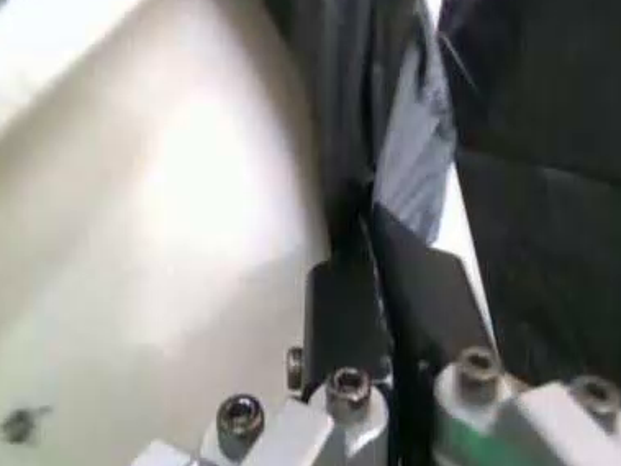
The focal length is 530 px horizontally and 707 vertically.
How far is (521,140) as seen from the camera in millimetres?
378

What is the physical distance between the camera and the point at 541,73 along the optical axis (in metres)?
0.366

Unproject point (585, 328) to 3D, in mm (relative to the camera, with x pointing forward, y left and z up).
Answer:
(345, -180, -47)

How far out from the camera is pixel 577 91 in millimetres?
348

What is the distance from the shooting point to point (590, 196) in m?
0.342

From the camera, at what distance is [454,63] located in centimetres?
41.8

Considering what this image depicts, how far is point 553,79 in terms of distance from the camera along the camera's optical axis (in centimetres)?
36.0

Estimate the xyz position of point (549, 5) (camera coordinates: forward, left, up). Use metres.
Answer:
(0.362, -0.163, 0.116)

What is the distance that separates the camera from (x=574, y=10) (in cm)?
34.8

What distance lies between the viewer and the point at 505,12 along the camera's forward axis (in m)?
0.386

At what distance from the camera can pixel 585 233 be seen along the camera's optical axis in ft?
1.131

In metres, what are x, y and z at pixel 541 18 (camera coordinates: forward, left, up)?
(0.366, -0.159, 0.111)
